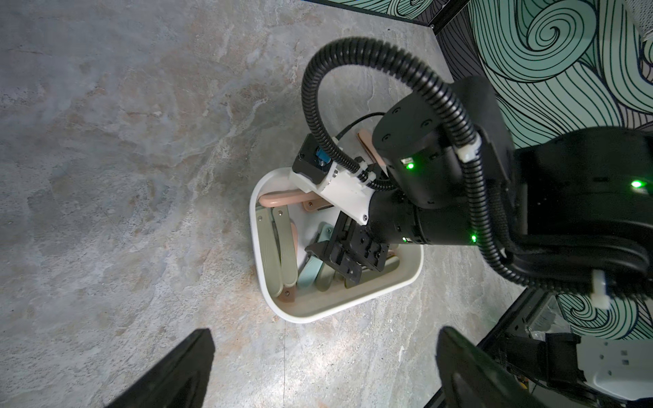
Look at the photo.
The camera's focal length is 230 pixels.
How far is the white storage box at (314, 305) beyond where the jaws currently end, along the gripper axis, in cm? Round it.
Approx. 14 centimeters.

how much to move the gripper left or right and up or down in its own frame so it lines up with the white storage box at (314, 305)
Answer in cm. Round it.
Left: 1 centimeter and down: 14 centimeters.

